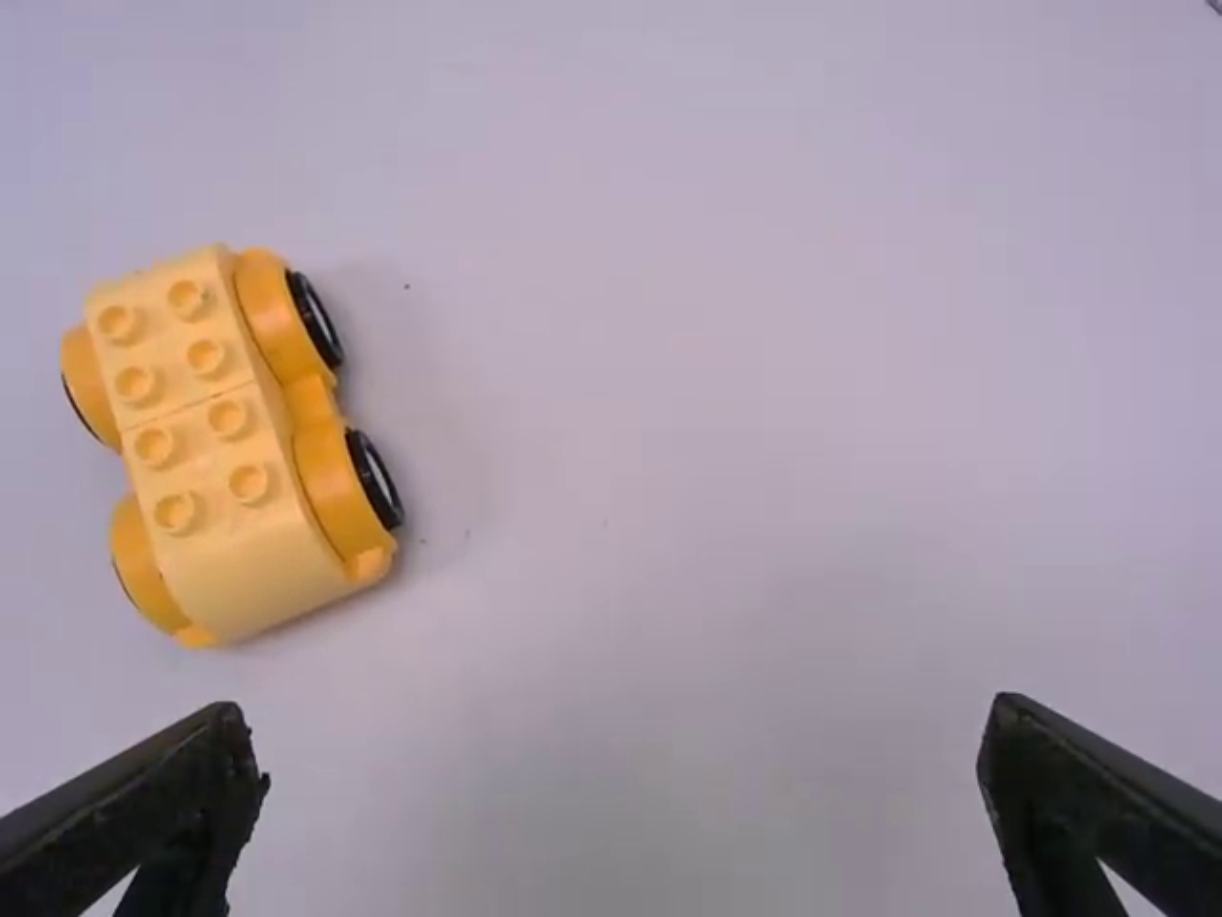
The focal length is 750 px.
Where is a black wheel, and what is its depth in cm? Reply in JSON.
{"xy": [325, 339], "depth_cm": 19.4}
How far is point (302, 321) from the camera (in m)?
0.182
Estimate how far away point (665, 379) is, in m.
0.210
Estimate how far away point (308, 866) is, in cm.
17.3
